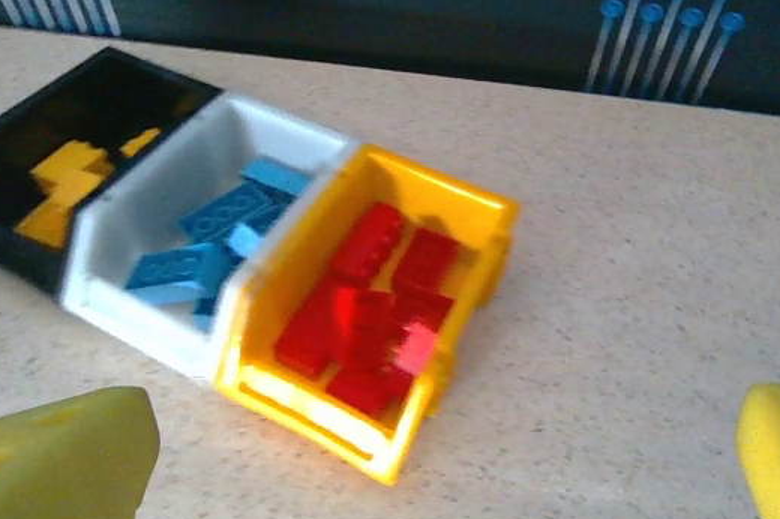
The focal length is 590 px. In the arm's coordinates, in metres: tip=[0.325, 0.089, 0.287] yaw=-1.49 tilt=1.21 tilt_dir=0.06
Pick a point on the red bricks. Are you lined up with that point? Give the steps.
Red bricks: at (366, 305)
Going straight down, the gripper lands: below the picture
Gap right in the picture ≈ -0.034 m
Gap up in the picture ≈ 0.163 m
Picture right, in the arm's axes = (cos(yaw), sin(yaw)) = (cos(-1.49), sin(-1.49)) = (0.081, -0.997)
Picture up, in the arm's axes = (-sin(yaw), cos(yaw)) = (0.997, 0.081)
Move = gap right × picture right + gap up × picture up = -0.034 × (0.081, -0.997) + 0.163 × (0.997, 0.081) = (0.160, 0.047) m
Target = tip + move = (0.325, 0.089) + (0.160, 0.047) = (0.485, 0.136) m
Length of the move = √(0.160² + 0.047²) = 0.167 m
Lined up (within 0.02 m)? 0.167 ≥ 0.02, so no
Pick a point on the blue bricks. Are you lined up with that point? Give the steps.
Blue bricks: at (209, 233)
Going straight down, the gripper lands: below the picture
Gap right in the picture ≈ -0.154 m
Gap up in the picture ≈ 0.232 m
Picture right, in the arm's axes = (cos(yaw), sin(yaw)) = (cos(-1.49), sin(-1.49)) = (0.081, -0.997)
Picture up, in the arm's axes = (-sin(yaw), cos(yaw)) = (0.997, 0.081)
Move = gap right × picture right + gap up × picture up = -0.154 × (0.081, -0.997) + 0.232 × (0.997, 0.081) = (0.219, 0.172) m
Target = tip + move = (0.325, 0.089) + (0.219, 0.172) = (0.544, 0.261) m
Length of the move = √(0.219² + 0.172²) = 0.278 m
Lined up (within 0.02 m)? 0.278 ≥ 0.02, so no
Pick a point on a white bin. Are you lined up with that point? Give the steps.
White bin: at (240, 132)
Going straight down, the gripper lands: below the picture
Gap right in the picture ≈ -0.143 m
Gap up in the picture ≈ 0.309 m
Picture right, in the arm's axes = (cos(yaw), sin(yaw)) = (cos(-1.49), sin(-1.49)) = (0.081, -0.997)
Picture up, in the arm's axes = (-sin(yaw), cos(yaw)) = (0.997, 0.081)
Move = gap right × picture right + gap up × picture up = -0.143 × (0.081, -0.997) + 0.309 × (0.997, 0.081) = (0.296, 0.168) m
Target = tip + move = (0.325, 0.089) + (0.296, 0.168) = (0.621, 0.257) m
Length of the move = √(0.296² + 0.168²) = 0.340 m
Lined up (within 0.02 m)? 0.340 ≥ 0.02, so no
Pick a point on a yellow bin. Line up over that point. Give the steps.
Yellow bin: at (426, 182)
Going straight down, the gripper lands: below the picture
Gap right in the picture ≈ 0.002 m
Gap up in the picture ≈ 0.243 m
Picture right, in the arm's axes = (cos(yaw), sin(yaw)) = (cos(-1.49), sin(-1.49)) = (0.081, -0.997)
Picture up, in the arm's axes = (-sin(yaw), cos(yaw)) = (0.997, 0.081)
Move = gap right × picture right + gap up × picture up = 0.002 × (0.081, -0.997) + 0.243 × (0.997, 0.081) = (0.242, 0.018) m
Target = tip + move = (0.325, 0.089) + (0.242, 0.018) = (0.567, 0.107) m
Length of the move = √(0.242² + 0.018²) = 0.243 m
Lined up before moving (within 0.02 m)? 0.243 ≥ 0.02, so no
